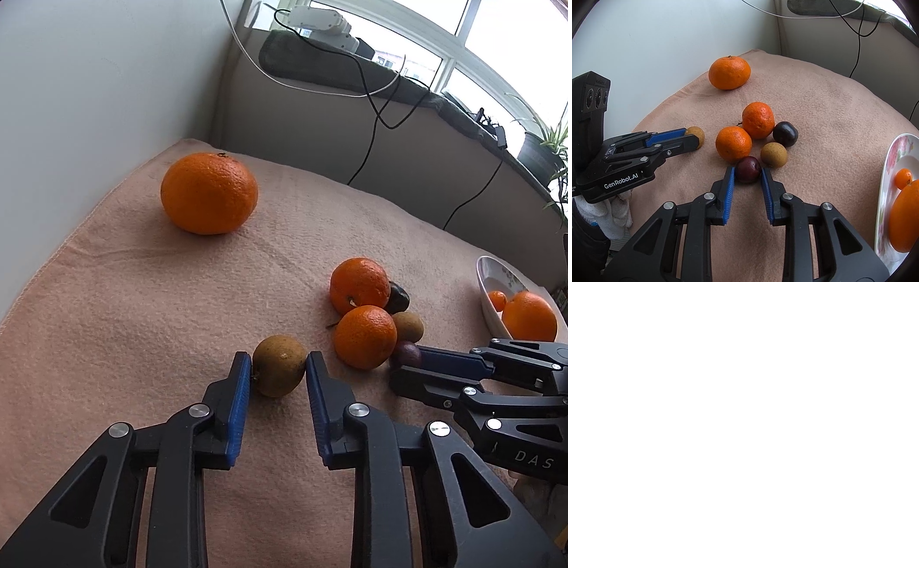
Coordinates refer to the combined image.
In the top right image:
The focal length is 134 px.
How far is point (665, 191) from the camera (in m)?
0.129
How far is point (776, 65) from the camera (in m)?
0.248
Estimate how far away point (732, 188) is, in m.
0.103
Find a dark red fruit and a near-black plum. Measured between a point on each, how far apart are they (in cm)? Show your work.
Dark red fruit: at (747, 169), depth ≈ 11.4 cm
Near-black plum: at (785, 134), depth ≈ 12.9 cm
Offset across the image ≈ 4.9 cm
Depth offset = 12.9 - 11.4 = 1.5 cm
Total distance = √(offset across the image² + depth offset²) = √(4.9² + 1.5²) = 5.1 cm
